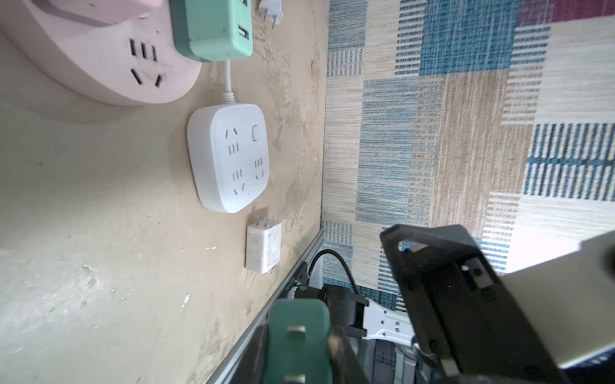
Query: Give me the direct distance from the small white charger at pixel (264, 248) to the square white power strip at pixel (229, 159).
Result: 129mm or so.
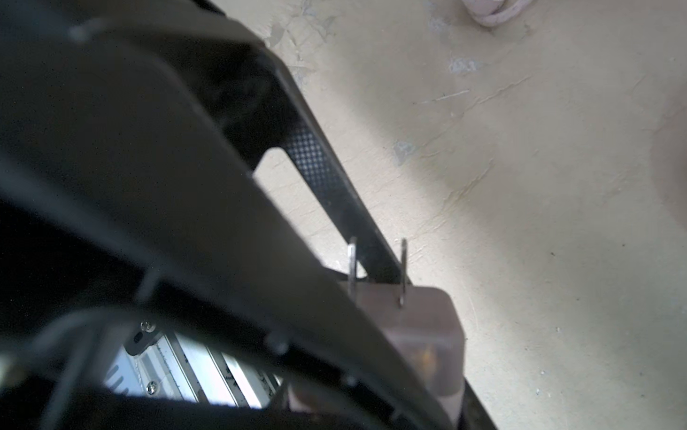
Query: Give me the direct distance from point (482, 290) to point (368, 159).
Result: 117mm or so.
